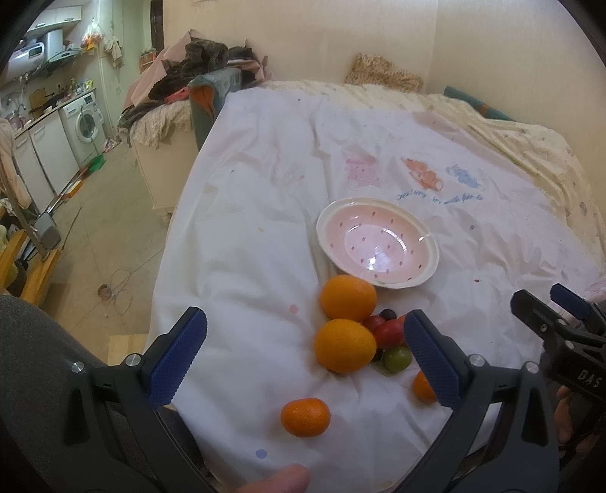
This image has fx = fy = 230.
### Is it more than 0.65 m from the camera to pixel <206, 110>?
no

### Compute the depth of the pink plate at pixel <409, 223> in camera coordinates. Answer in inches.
15.2 in

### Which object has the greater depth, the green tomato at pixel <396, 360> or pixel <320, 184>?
pixel <320, 184>

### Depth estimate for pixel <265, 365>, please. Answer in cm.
20.8 cm

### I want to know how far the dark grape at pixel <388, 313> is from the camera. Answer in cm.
26.2 cm

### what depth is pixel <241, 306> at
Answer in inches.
9.8 in

